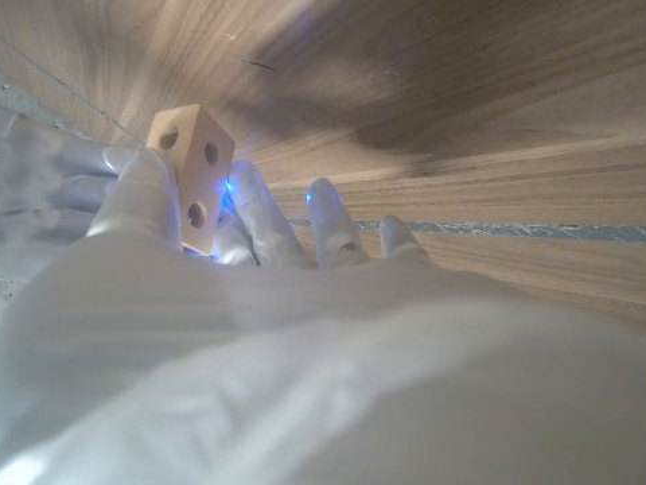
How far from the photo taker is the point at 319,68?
18.3 centimetres

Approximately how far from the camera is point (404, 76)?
0.540 feet

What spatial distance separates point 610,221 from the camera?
194mm

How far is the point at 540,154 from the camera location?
173mm

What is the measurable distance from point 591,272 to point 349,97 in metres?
0.217

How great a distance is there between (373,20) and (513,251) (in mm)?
206

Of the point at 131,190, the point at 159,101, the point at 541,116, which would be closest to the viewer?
the point at 131,190

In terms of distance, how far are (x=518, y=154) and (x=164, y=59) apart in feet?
0.873

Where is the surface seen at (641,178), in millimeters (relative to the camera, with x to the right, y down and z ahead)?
(149, -27, 162)

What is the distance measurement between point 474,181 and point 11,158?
0.912 feet

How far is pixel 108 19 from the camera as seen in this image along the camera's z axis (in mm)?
228

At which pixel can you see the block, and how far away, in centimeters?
(191, 160), 11.8 centimeters

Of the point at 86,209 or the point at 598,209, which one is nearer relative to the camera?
the point at 86,209

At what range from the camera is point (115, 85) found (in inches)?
12.97

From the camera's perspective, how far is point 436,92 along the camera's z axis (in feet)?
0.543

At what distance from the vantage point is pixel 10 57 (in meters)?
0.402

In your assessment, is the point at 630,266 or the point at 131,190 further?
the point at 630,266

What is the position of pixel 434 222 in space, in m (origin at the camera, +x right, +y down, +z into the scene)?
(0.097, -0.016, 0.283)
